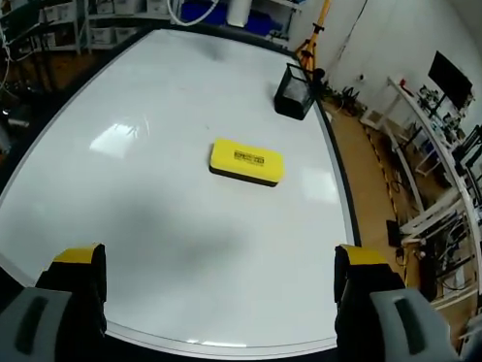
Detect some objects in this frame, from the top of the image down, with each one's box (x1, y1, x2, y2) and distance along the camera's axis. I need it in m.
- white storage bin: [115, 27, 138, 44], 1.813 m
- white storage bin: [90, 27, 116, 45], 1.832 m
- black mesh pen holder: [273, 63, 315, 120], 0.402 m
- yellow whiteboard eraser: [209, 139, 284, 186], 0.290 m

